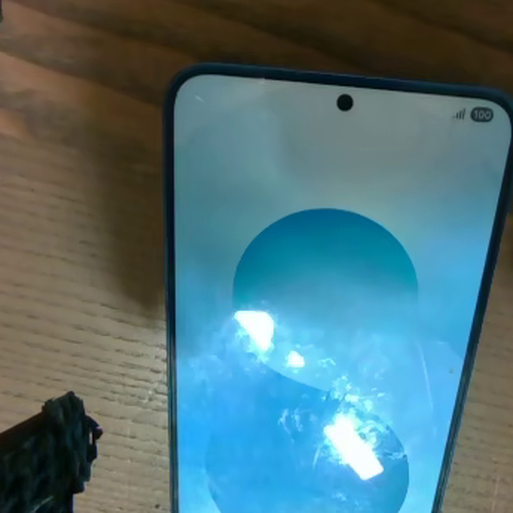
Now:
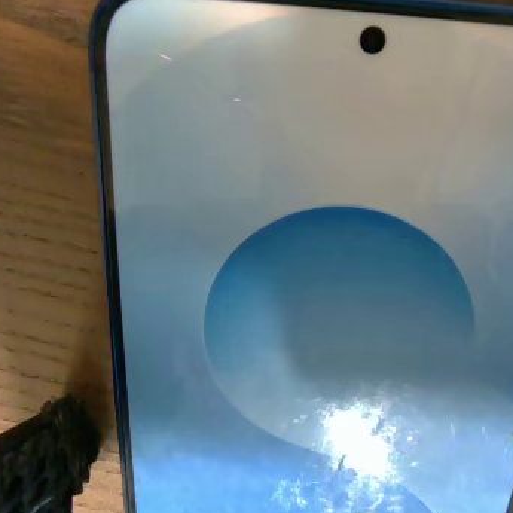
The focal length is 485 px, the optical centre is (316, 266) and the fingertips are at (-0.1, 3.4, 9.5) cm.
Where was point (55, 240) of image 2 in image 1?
[130, 232]
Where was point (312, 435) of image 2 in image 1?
[306, 374]
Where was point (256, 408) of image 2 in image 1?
[267, 353]
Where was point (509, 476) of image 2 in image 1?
[449, 403]
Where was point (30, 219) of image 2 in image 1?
[112, 218]
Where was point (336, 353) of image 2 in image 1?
[323, 311]
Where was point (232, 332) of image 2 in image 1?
[252, 295]
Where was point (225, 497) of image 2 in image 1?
[244, 425]
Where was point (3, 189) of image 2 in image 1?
[94, 198]
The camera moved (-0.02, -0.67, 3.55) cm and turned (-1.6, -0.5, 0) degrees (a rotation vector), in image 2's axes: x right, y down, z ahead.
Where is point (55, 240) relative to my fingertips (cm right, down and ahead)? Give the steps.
Match in image 1: (130, 232)
Lens distortion: small
With the camera's turn undone = (130, 232) rotated by (1.6, 0.5, 0) degrees = (134, 218)
Parallax in x = 134 - 55 = 79 px
Pixels from centre = 134 - 316 = -182 px
Depth = (focal length * move right - pixels from centre * move ahead) / parallax = (485 * (-0.02) - (-182) * 3.55) / 79 = (-9.7 - (-646.1)) / 79 = 636.4 / 79 = 8.1 cm
Right of the camera = (x - centre x) * depth / focal length = (55 - 316) * 8.1 / 485 = -4.4 cm
Down from the camera = (y - centre y) * depth / focal length = (240 - 266) * 8.1 / 485 = -0.4 cm
Offset = (right, down, depth) - fingertips = (-4.4, -0.4, 8.1) - (-0.1, 3.4, 9.5) = (-4.3, -3.8, -1.4) cm
Would the fingertips close on that exact spot? no
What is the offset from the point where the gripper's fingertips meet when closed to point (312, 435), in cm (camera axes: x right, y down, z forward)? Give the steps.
Match in image 1: (306, 374)
Lens distortion: small
With the camera's turn undone = (306, 374) rotated by (1.6, 0.5, 0) degrees = (310, 360)
Parallax in y = 360 - 435 = -75 px
Pixels from centre = 360 - 266 = 94 px
Depth = (focal length * move down - pixels from centre * move ahead) / parallax = (485 * (-0.67) - 94 * 3.55) / (-75) = (-324.95 - 333.7) / (-75) = -658.65 / (-75) = 8.8 cm
Right of the camera = (x - centre x) * depth / focal length = (312 - 316) * 8.8 / 485 = -0.1 cm
Down from the camera = (y - centre y) * depth / focal length = (435 - 266) * 8.8 / 485 = 3.1 cm
Offset = (right, down, depth) - fingertips = (-0.1, 3.1, 8.8) - (-0.1, 3.4, 9.5) = (0.0, -0.3, -0.7) cm
Would the fingertips close on that exact spot? yes
